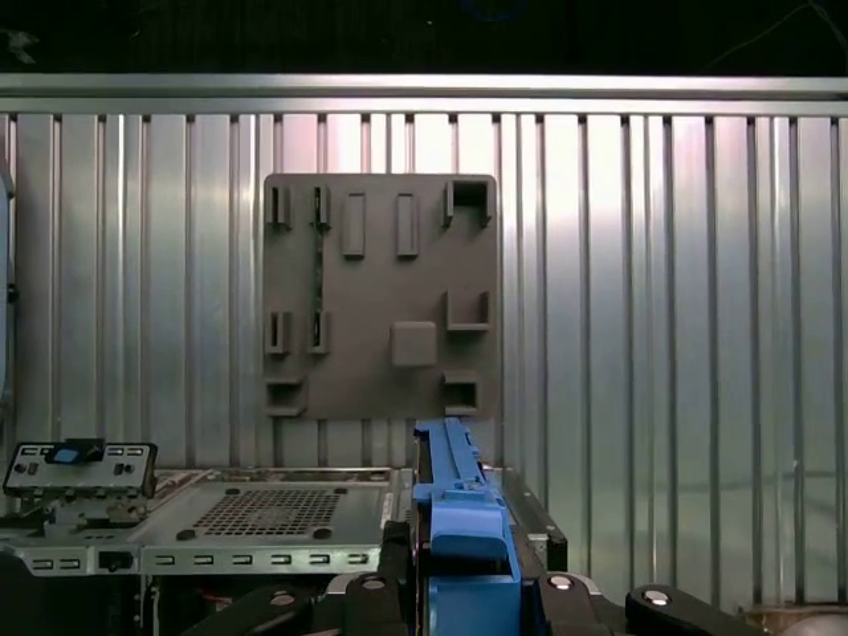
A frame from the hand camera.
Do you know how wide the block is in cm? Tell me briefly.
=> About 2.8 cm.
Estimate the camera's range to the block. Measure in cm. Tell me briefly.
=> The camera is 32.7 cm from the block.
